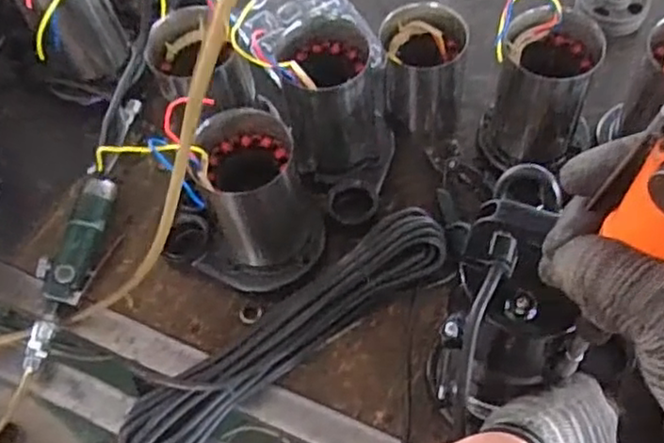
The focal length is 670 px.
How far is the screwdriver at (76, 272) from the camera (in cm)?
70.8
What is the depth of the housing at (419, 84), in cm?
75.7
